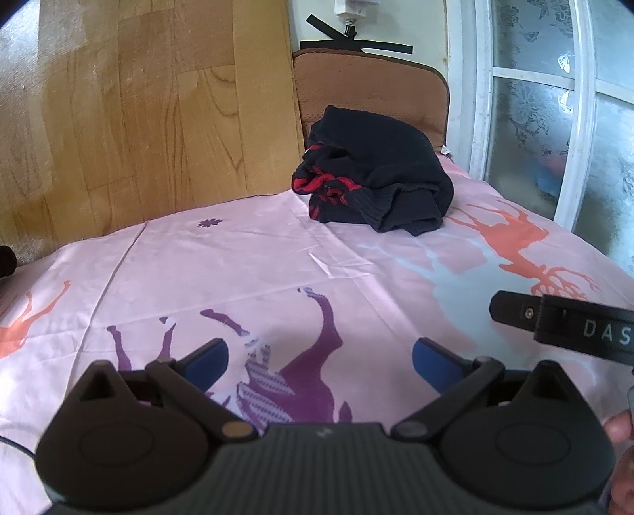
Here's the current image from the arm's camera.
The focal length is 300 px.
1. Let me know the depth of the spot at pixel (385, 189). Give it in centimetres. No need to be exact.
around 30 cm
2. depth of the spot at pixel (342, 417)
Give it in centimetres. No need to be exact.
around 13 cm
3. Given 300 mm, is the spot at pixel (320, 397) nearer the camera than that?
yes
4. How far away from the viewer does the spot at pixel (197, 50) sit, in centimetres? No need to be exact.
around 30 cm
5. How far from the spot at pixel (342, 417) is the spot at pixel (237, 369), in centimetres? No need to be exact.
around 6 cm
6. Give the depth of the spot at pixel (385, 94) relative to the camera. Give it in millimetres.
around 446 mm
